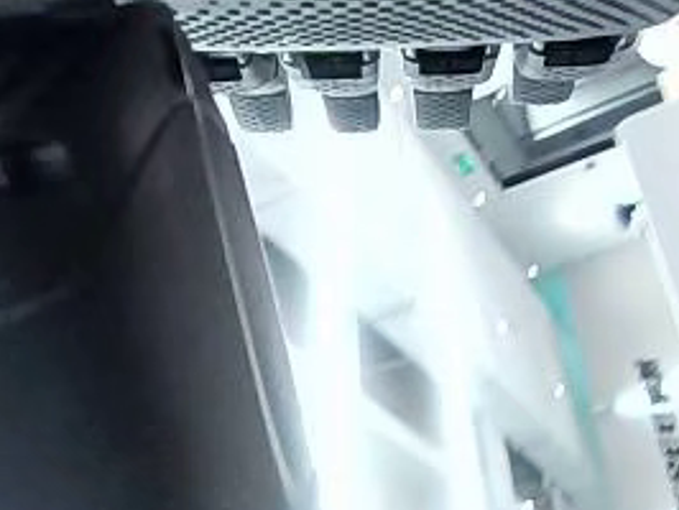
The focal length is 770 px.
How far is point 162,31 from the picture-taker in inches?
2.45

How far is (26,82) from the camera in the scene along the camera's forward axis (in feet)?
0.169

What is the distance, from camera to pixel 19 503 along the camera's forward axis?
58mm

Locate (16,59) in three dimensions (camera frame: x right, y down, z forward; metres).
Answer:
(-0.022, -0.013, 0.053)

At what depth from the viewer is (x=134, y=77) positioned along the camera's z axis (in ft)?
0.190

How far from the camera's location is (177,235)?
0.204 feet

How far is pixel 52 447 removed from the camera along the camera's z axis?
5.6 centimetres

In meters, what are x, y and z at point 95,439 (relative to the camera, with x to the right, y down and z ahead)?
(-0.018, 0.013, 0.057)

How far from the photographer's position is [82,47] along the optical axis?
5.5cm

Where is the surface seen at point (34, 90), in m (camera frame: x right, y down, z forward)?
(-0.020, -0.011, 0.051)

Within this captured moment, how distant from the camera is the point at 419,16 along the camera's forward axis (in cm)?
8.5

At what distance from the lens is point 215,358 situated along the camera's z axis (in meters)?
0.068
